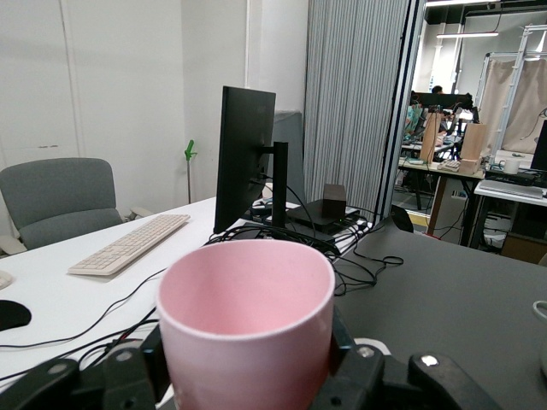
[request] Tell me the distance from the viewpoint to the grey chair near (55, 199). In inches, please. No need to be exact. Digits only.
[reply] 59
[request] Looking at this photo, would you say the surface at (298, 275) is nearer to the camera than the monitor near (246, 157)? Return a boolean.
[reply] True
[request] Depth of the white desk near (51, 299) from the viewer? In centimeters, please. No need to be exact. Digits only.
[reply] 72
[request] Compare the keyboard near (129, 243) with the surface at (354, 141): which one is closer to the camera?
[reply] keyboard near (129, 243)
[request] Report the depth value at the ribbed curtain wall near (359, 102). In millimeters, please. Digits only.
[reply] 2372
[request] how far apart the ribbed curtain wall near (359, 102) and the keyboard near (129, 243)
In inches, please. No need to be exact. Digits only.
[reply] 76
